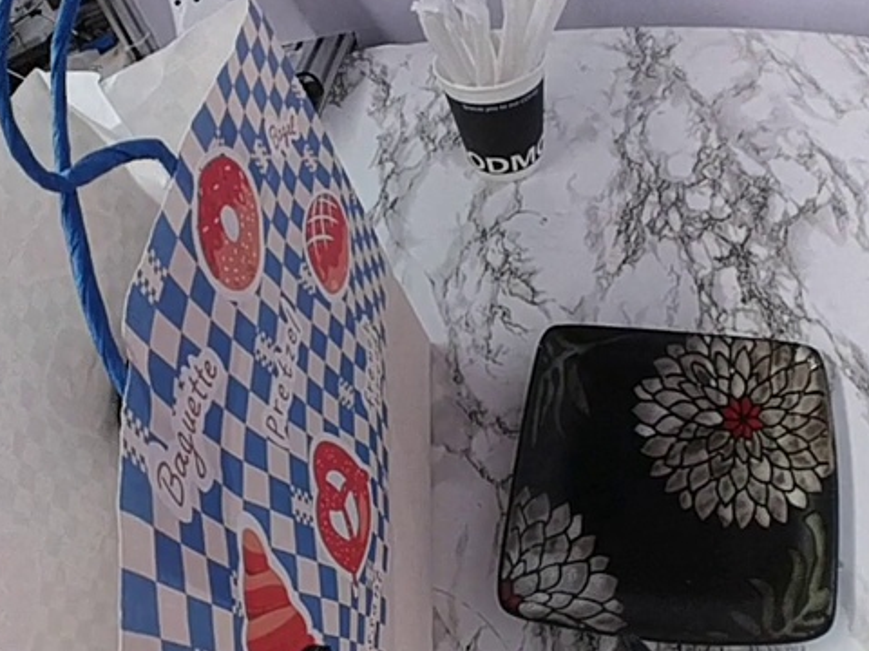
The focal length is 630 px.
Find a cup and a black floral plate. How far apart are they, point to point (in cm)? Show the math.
Cup: pixel (498, 118), depth ≈ 45.2 cm
Black floral plate: pixel (674, 509), depth ≈ 34.7 cm
Difference in the image plane ≈ 28.9 cm
Depth difference = 45.2 − 34.7 = 10.5 cm
Total distance = √(difference in the image plane² + depth difference²) = √(28.9² + 10.5²) = 30.7 cm
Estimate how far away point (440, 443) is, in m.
0.405
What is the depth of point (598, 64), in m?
0.595
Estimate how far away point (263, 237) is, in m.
0.203
